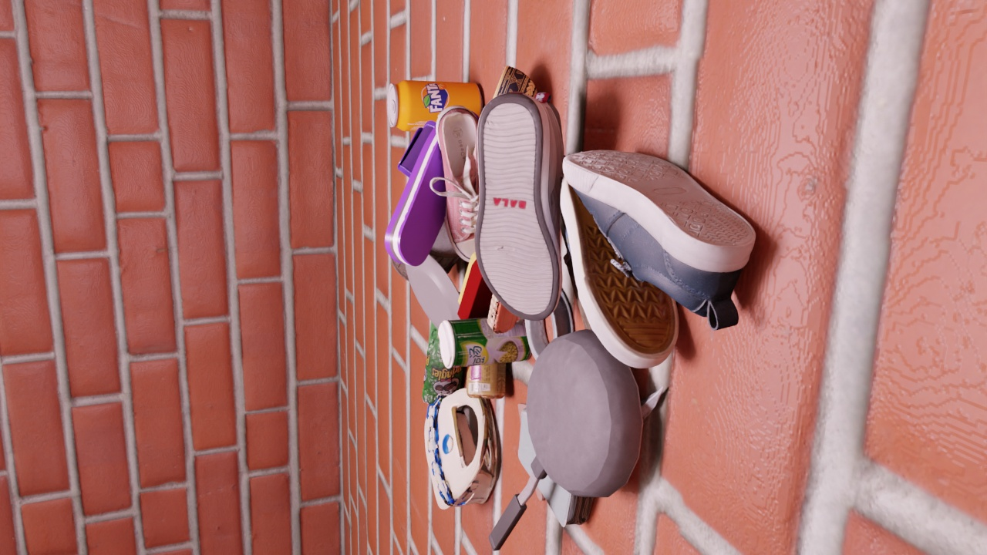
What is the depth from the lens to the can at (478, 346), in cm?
99.5
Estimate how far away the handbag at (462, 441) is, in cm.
120.8
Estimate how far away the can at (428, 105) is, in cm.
113.2
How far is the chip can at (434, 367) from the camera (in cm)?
127.7
